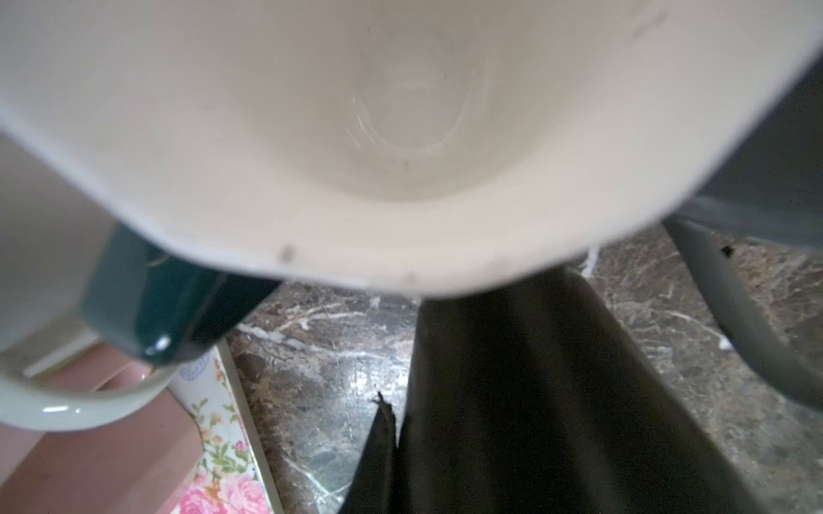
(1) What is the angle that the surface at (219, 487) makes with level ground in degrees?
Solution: 0
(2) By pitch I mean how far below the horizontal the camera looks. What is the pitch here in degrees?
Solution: 76
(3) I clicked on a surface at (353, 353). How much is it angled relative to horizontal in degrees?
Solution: 0
